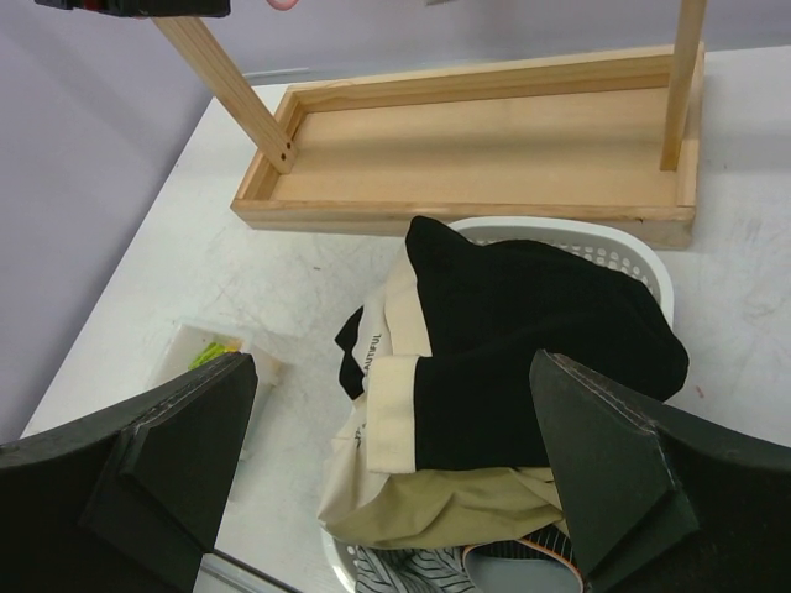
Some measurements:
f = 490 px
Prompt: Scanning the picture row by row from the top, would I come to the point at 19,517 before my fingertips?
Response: Nope

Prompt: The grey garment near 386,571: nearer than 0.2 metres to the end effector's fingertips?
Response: Nope

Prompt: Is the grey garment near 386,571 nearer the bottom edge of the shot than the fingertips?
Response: Yep

